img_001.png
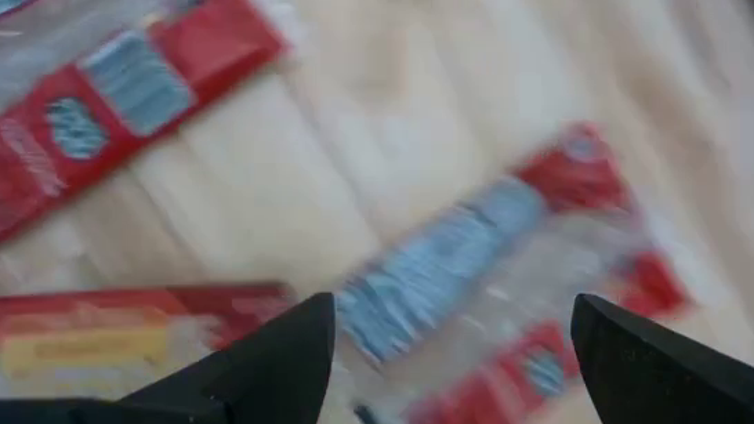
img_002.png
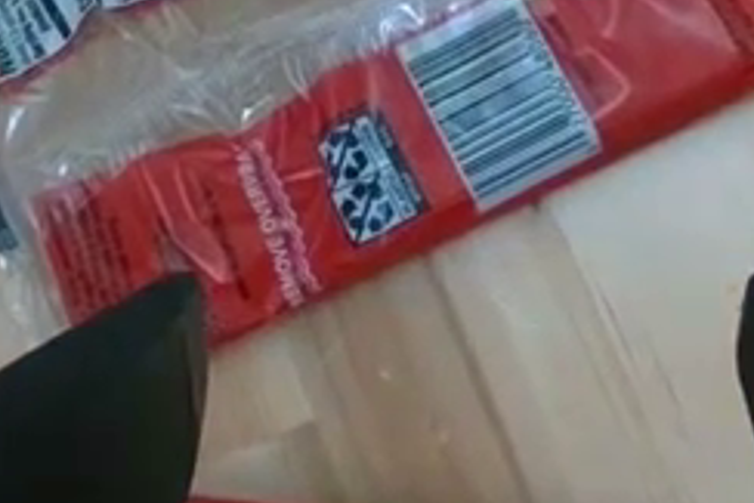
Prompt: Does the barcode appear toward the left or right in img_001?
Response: Left.

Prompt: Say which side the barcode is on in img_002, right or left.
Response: Right.

